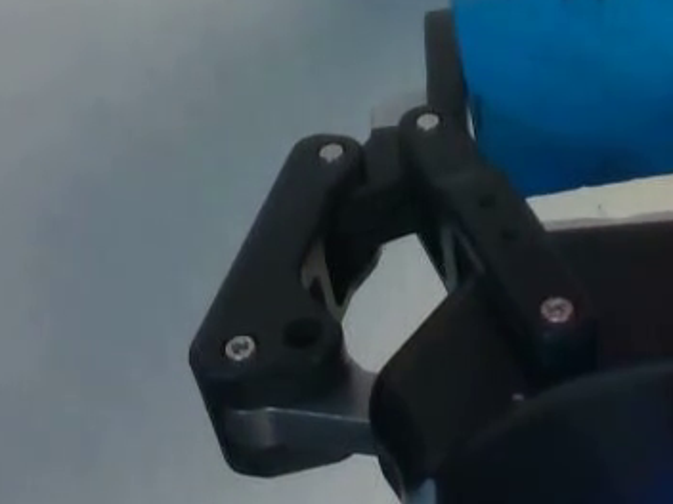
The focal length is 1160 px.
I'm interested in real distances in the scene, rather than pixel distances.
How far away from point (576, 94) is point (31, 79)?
0.660ft

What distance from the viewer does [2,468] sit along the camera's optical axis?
0.45m

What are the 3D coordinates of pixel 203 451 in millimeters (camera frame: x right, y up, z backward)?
(-49, -74, -441)

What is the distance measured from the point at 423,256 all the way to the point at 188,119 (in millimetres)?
89

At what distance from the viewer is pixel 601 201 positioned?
1.258 feet

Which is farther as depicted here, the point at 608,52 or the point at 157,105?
the point at 157,105

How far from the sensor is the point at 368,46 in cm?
33.8

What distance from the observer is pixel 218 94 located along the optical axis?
34.9 centimetres

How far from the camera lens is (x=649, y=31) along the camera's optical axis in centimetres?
18.9

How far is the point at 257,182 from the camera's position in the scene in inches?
14.48

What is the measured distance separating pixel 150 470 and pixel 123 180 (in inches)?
5.14

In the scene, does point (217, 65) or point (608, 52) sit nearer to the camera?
point (608, 52)

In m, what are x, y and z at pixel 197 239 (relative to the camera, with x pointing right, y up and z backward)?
(-0.045, 0.004, -0.382)

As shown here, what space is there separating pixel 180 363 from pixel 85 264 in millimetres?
51

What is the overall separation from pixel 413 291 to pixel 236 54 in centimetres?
10.4

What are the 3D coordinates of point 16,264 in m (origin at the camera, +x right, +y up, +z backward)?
(-0.104, -0.004, -0.390)

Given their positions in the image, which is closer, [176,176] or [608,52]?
[608,52]

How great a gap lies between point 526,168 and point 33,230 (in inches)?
8.56

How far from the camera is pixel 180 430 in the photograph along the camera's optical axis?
435 millimetres

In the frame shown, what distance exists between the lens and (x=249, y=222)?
0.38m

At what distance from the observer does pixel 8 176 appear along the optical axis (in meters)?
0.37
